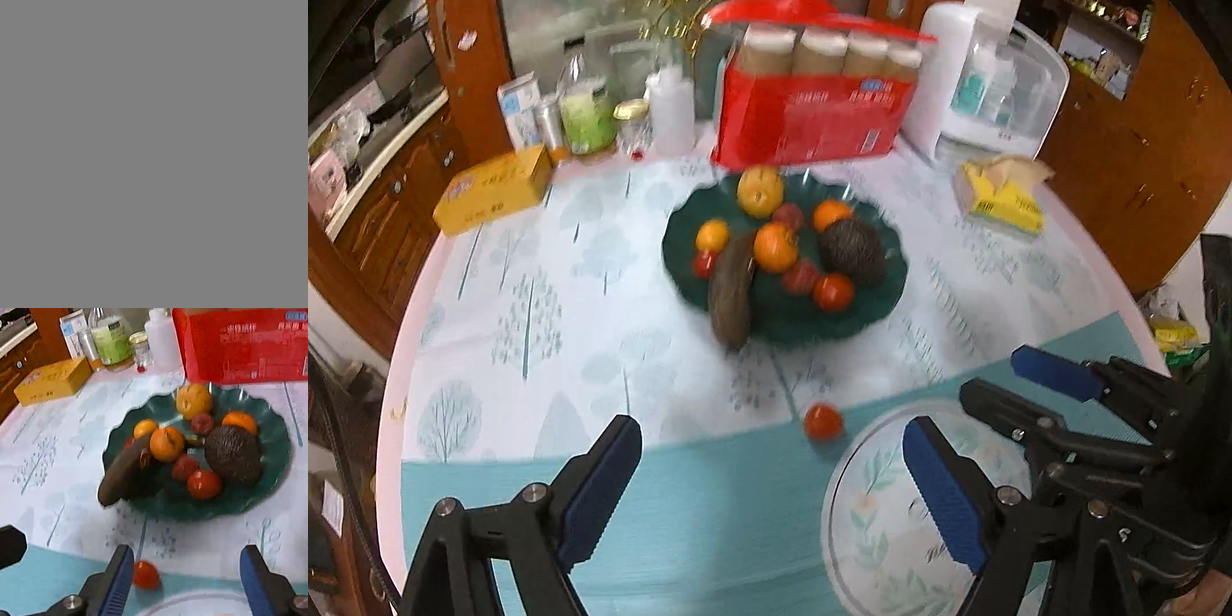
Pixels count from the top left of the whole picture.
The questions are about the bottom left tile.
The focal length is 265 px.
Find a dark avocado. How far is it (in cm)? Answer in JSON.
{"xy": [232, 454], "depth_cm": 26.7}
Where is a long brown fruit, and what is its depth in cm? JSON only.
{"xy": [123, 471], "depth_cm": 28.0}
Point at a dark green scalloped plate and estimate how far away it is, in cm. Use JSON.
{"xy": [279, 452], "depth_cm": 29.8}
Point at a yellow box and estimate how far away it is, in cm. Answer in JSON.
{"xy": [54, 381], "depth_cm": 48.9}
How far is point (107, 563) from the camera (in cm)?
26.9
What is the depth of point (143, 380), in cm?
49.5
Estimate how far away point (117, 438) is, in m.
0.359
